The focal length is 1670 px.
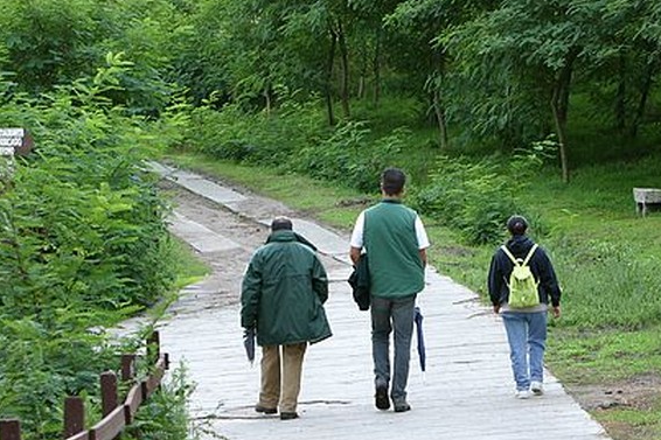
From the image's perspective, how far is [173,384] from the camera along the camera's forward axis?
422 inches

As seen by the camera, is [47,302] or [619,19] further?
[619,19]

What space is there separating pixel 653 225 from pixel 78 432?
893 inches

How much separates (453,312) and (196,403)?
5.96m

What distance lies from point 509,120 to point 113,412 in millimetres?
30634

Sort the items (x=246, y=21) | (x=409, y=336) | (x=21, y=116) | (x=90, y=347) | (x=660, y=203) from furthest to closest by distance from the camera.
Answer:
(x=246, y=21) > (x=660, y=203) > (x=21, y=116) > (x=409, y=336) > (x=90, y=347)

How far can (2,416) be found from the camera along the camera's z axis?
27.0ft

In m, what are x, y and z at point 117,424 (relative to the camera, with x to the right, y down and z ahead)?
(-1.04, 1.00, 8.24)

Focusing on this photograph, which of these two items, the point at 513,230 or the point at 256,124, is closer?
the point at 513,230

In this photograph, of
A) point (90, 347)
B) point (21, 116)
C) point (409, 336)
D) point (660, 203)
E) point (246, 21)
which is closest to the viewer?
point (90, 347)

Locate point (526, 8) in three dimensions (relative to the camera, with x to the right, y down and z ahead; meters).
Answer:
(4.08, -4.41, 34.69)

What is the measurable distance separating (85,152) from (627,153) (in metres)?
24.9

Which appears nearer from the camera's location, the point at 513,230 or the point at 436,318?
the point at 513,230

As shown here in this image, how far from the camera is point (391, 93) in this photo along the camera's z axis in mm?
51411

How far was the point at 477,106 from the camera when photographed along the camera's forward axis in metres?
39.3

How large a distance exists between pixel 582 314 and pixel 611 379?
153 inches

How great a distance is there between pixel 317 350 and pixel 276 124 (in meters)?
29.2

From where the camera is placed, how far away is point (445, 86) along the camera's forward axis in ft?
137

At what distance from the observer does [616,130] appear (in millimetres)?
41679

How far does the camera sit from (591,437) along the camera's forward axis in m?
12.3

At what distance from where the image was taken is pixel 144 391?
9.40 m

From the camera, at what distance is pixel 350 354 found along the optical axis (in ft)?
59.5

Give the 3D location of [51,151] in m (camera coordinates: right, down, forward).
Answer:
(-2.41, -0.60, 14.58)
